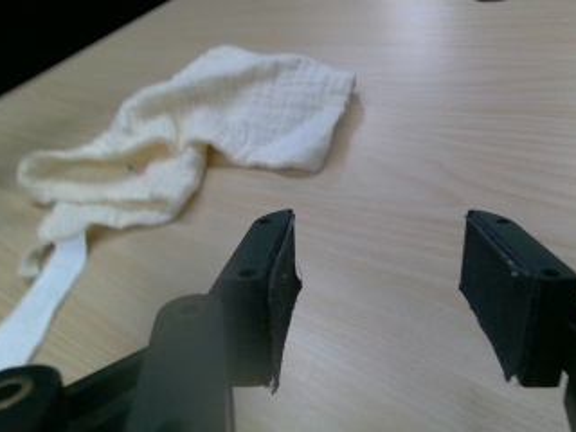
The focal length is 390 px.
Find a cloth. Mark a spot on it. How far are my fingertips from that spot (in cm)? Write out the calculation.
Where the fingertips would meet: at (375, 238), depth ≈ 11.2 cm
Cloth: at (207, 126), depth ≈ 28.5 cm
Ahead = object depth - fingertip depth = 28.5 - 11.2 = 17.3 cm
Right of the fingertips ≈ -10.9 cm
Down from the fingertips ≈ -7.1 cm
Distance = √(ahead² + right² + down²) = √(17.3² + (-10.9)² + (-7.1)²) = 21.6 cm
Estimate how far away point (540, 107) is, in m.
0.235
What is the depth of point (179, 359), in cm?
5.8
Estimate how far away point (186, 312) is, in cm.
6.9
